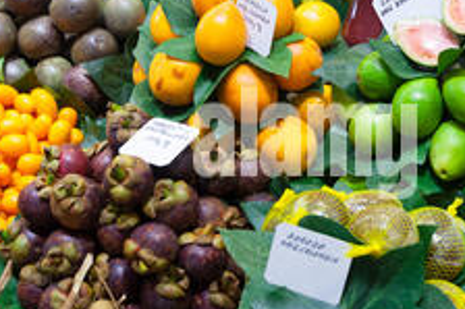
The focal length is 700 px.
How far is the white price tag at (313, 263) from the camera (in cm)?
131.8
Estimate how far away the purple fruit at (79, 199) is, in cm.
174.4
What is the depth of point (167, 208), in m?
1.745
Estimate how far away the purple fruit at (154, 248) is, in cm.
170.3
